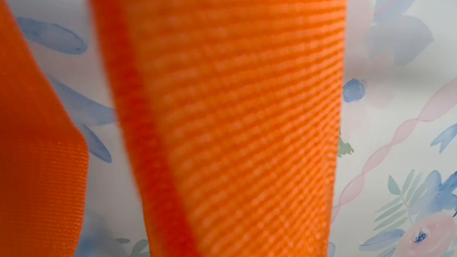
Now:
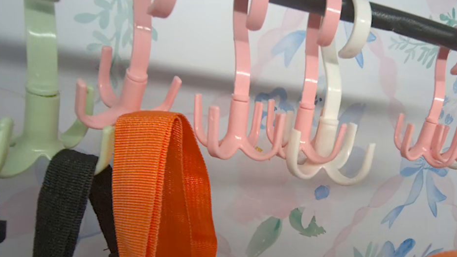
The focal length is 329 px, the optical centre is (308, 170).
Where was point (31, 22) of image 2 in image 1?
out of view
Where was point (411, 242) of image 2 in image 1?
out of view
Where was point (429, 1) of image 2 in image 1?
out of view
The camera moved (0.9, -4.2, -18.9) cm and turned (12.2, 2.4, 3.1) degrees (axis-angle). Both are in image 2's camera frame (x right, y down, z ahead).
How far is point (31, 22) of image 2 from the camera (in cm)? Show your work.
In image 1: out of view, so can't triangulate
Depth ≈ 17.2 cm
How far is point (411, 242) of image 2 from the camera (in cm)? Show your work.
In image 1: out of view, so can't triangulate
Depth ≈ 72.7 cm
